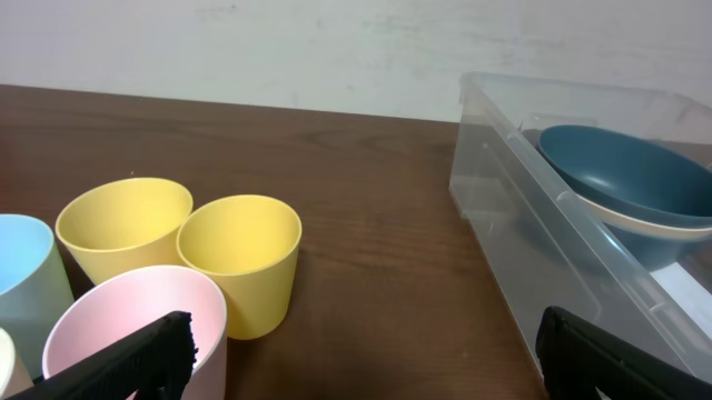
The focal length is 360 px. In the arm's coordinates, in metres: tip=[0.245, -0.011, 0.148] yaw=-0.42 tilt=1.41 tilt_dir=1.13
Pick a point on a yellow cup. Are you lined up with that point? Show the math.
Yellow cup: pixel (240, 233)
Spot straight below the gripper: below the picture
Offset right in the picture ≈ -0.075 m
Offset up in the picture ≈ 0.151 m
Picture right, in the arm's axes = (cos(yaw), sin(yaw)) = (cos(-0.42), sin(-0.42)) = (0.913, -0.408)
Picture up, in the arm's axes = (-sin(yaw), cos(yaw)) = (0.408, 0.913)
Move = offset right · picture right + offset up · picture up = -0.075 · (0.913, -0.408) + 0.151 · (0.408, 0.913) = (-0.007, 0.168) m
Target = tip + move = (0.245, -0.011) + (-0.007, 0.168) = (0.238, 0.157) m
Distance to move = √((-0.007)² + 0.168²) = 0.168 m
Lined up (within 0.02 m)? 0.168 ≥ 0.02, so no
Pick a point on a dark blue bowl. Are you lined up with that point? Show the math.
Dark blue bowl: pixel (634, 177)
Spot straight below the gripper: below the picture
Offset right in the picture ≈ 0.322 m
Offset up in the picture ≈ 0.283 m
Picture right, in the arm's axes = (cos(yaw), sin(yaw)) = (cos(-0.42), sin(-0.42)) = (0.913, -0.408)
Picture up, in the arm's axes = (-sin(yaw), cos(yaw)) = (0.408, 0.913)
Move = offset right · picture right + offset up · picture up = 0.322 · (0.913, -0.408) + 0.283 · (0.408, 0.913) = (0.409, 0.127) m
Target = tip + move = (0.245, -0.011) + (0.409, 0.127) = (0.654, 0.116) m
Distance to move = √(0.409² + 0.127²) = 0.428 m
Lined up (within 0.02 m)? 0.428 ≥ 0.02, so no
